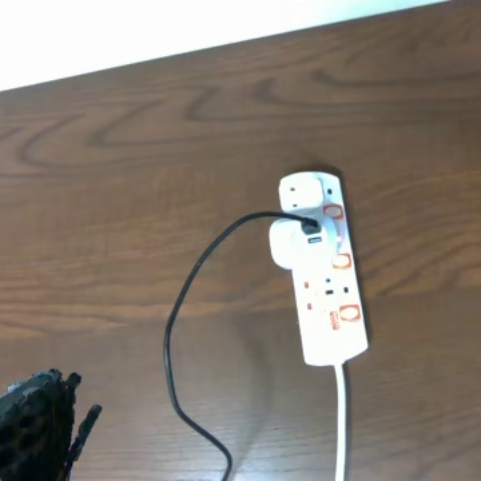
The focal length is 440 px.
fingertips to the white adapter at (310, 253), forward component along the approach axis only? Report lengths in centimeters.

31.3 cm along the approach axis.

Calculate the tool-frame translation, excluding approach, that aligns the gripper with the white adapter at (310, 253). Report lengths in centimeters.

Move the gripper 3.3 cm to the right and 12.0 cm down.

